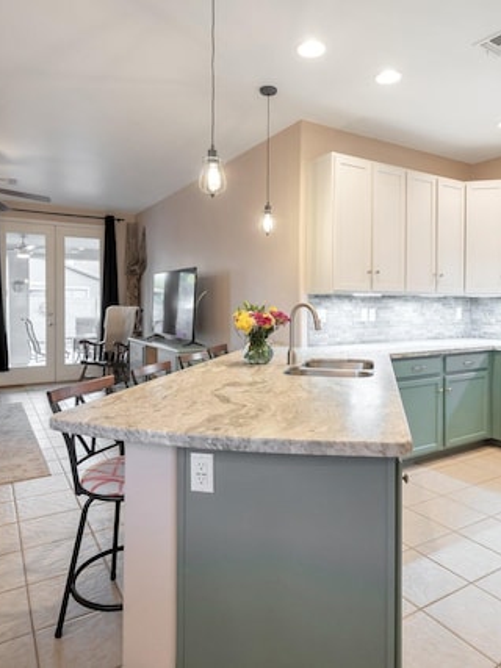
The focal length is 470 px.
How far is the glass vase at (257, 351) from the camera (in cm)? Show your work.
Opposite edges: (243, 352), (273, 352)
Actual span ≈ 18.4 cm
Span in the image = 273 − 243 = 30 px
Depth = focal length × actual span ÷ span in the image = 470 × 18.4 ÷ 30 = 288.3 cm
